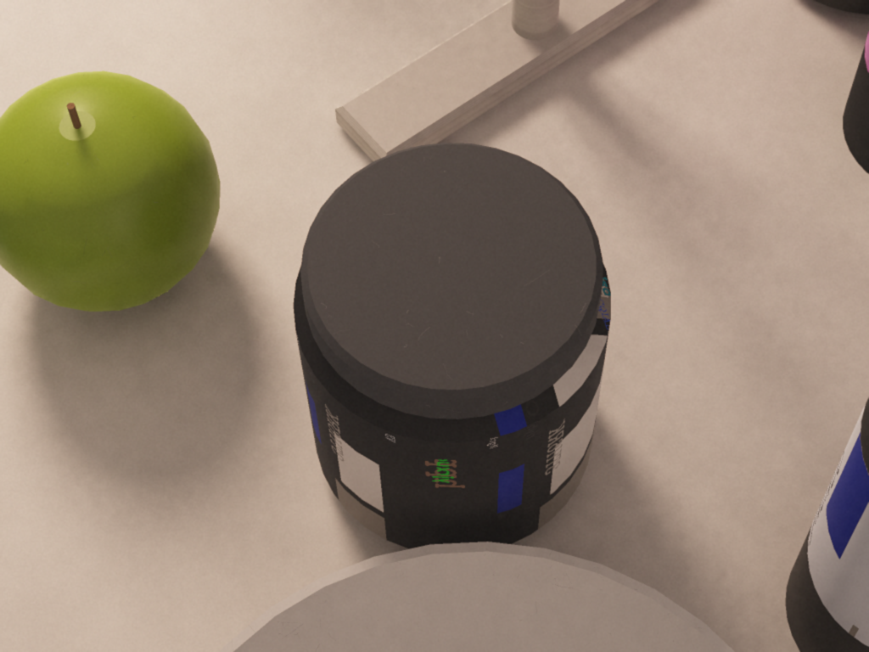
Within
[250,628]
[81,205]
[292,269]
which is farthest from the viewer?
[292,269]

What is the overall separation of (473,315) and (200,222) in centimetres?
12.9

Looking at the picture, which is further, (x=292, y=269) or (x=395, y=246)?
(x=292, y=269)

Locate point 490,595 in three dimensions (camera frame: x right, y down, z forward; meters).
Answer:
(0.017, 0.079, 0.500)

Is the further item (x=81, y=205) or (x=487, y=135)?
(x=487, y=135)

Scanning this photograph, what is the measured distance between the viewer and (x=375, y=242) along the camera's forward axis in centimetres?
46.7

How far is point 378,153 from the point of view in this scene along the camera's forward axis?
1.965 ft

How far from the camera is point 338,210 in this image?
0.473 meters

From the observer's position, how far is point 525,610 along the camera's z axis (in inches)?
19.70

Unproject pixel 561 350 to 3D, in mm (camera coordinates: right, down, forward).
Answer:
(34, 6, 450)

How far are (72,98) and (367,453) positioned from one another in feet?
0.504

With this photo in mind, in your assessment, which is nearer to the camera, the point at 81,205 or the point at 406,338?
the point at 406,338

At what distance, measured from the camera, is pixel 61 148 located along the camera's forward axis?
0.526 meters

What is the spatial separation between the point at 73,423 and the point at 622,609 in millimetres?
192

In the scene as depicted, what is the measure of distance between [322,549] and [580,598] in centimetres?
8.8

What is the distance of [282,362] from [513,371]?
5.61 inches

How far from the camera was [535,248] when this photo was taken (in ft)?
1.527

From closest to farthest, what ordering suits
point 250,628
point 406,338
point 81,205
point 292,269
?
point 406,338
point 250,628
point 81,205
point 292,269

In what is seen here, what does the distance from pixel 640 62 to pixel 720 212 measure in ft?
0.233

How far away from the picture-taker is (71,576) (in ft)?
1.747

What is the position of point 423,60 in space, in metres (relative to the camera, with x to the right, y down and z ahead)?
(-0.004, -0.096, 0.617)

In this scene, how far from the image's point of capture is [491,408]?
17.80 inches

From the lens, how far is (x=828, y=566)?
46.8cm
